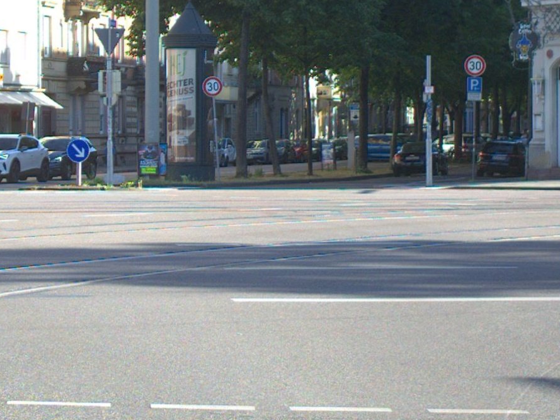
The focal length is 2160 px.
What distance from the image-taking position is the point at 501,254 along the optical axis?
894 inches

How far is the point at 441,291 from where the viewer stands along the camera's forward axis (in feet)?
59.0

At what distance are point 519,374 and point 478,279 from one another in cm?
685

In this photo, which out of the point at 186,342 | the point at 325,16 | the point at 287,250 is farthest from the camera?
the point at 325,16

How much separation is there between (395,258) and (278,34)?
52.8 m

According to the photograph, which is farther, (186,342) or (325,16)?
(325,16)

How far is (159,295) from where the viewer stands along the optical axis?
1745 centimetres

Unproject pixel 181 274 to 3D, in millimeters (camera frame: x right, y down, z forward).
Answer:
(-880, 582, 19400)

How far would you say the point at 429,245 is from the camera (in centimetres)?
2364

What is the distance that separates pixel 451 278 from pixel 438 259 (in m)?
2.48

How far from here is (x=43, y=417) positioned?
10.5 meters

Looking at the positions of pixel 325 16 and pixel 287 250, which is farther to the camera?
pixel 325 16

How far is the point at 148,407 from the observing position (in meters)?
10.9

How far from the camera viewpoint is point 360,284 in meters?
18.9

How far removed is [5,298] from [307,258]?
5412 mm

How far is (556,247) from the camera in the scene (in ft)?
77.5

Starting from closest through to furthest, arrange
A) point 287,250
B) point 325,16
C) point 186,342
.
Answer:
point 186,342, point 287,250, point 325,16

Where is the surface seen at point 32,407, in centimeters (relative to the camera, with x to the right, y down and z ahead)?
(-124, 98, 1077)

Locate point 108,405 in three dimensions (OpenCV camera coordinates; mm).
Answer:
(-875, 986, 10982)

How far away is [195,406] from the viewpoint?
11060 mm

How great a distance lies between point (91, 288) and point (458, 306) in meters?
3.14

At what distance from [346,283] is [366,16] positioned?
168 feet
